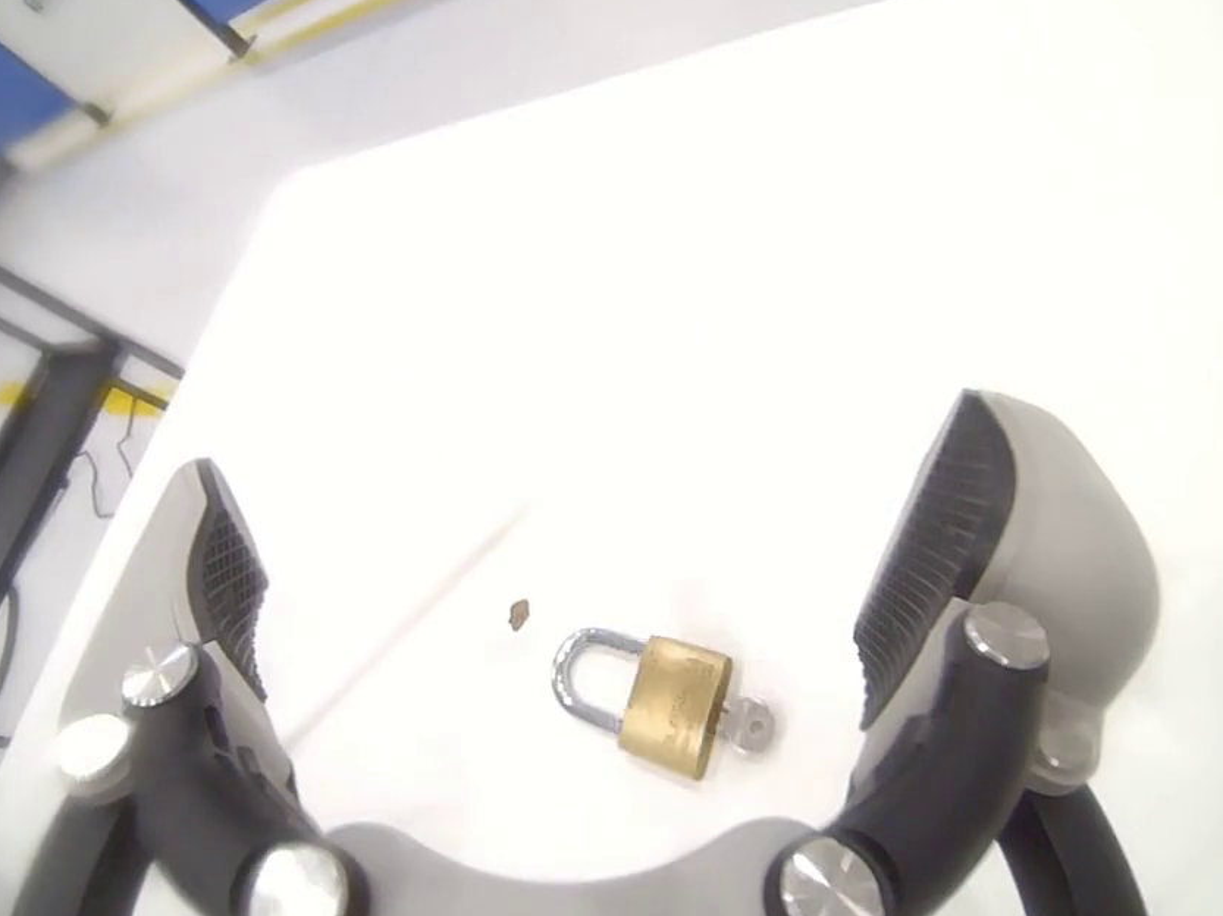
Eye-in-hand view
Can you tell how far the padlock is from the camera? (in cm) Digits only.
25.8
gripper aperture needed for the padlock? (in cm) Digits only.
4.5
